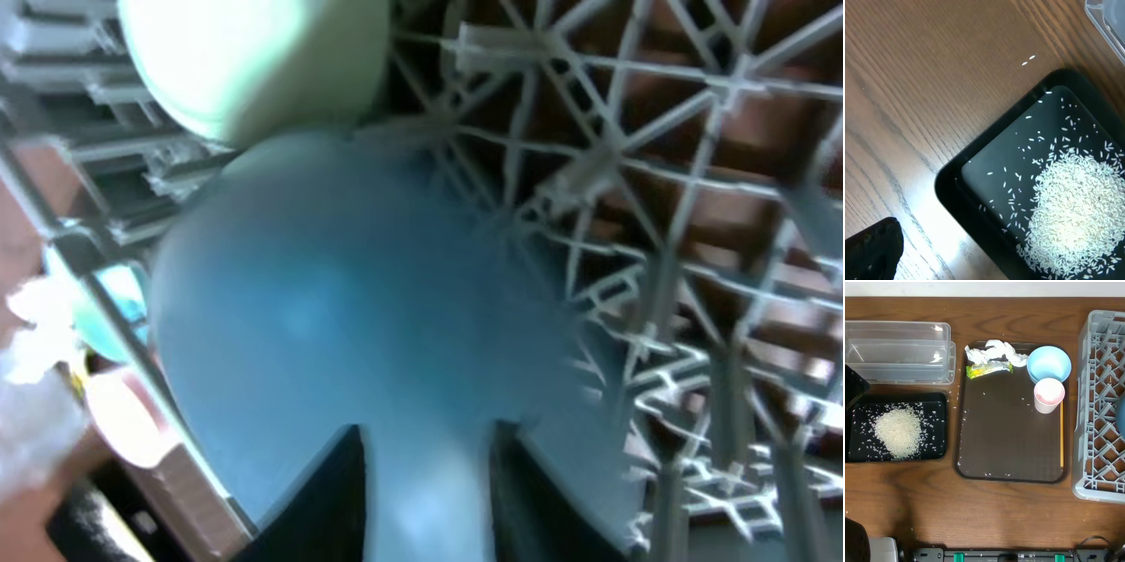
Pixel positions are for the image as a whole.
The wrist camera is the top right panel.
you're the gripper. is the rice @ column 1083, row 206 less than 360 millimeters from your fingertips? Yep.
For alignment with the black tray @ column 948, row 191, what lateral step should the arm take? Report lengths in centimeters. Left: 7.8 centimeters.
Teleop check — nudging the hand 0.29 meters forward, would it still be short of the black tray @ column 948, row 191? Nope.
